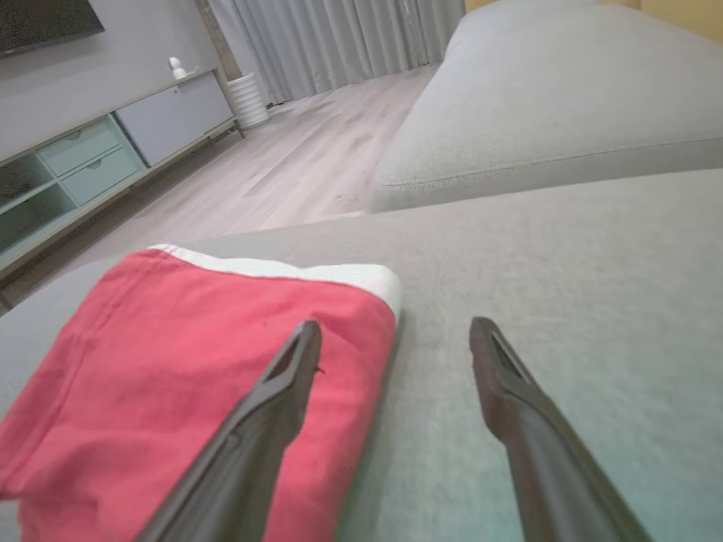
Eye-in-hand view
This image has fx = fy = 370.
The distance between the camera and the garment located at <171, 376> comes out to 0.16 m.
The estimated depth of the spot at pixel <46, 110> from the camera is 2.08 m.
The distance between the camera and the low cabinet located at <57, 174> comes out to 1.81 m.
